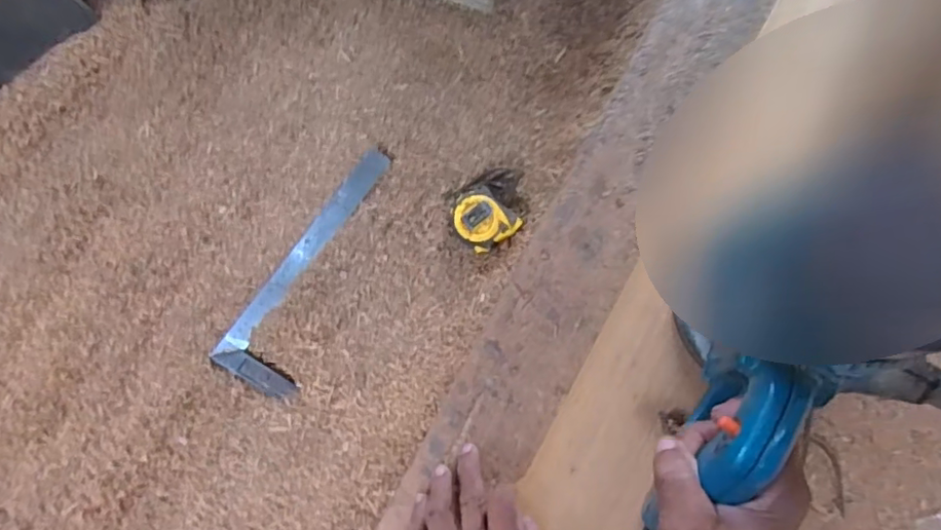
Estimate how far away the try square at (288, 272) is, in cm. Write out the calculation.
Edges: (391, 161), (228, 372)
Actual span ≈ 31.4 cm
Span in pixels = √((391 − 228)² + (372 − 161)²) = 267 px
Focal length ≈ 610 px
Depth = focal length × actual span ÷ span in pixels = 610 × 31.4 ÷ 267 = 71.7 cm
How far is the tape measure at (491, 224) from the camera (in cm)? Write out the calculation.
Edges: (461, 197), (505, 240)
Actual span ≈ 7.3 cm
Span in pixels = √((505 − 461)² + (240 − 197)²) = 62 px
Depth = focal length × actual span ÷ span in pixels = 610 × 7.3 ÷ 62 = 71.8 cm
